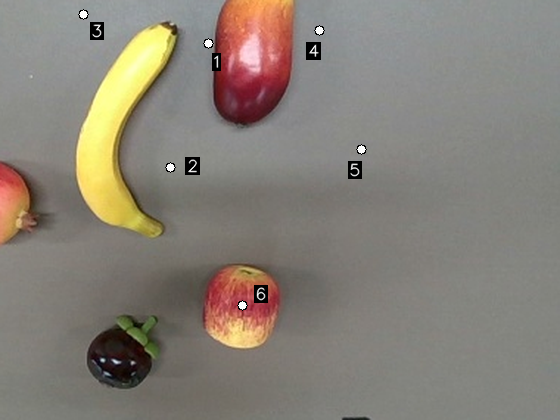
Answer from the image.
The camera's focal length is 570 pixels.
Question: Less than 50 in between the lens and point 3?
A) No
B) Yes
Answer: B

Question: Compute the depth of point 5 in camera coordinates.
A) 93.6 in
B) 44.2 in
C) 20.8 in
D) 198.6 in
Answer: C

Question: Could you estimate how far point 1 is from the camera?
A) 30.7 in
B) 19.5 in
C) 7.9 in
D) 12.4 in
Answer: B

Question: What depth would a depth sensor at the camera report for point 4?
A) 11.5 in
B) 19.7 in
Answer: B

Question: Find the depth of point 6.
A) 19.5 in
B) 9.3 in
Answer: A

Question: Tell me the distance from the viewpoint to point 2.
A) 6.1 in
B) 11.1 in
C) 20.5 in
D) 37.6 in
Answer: C

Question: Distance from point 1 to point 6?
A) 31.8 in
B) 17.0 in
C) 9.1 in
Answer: C

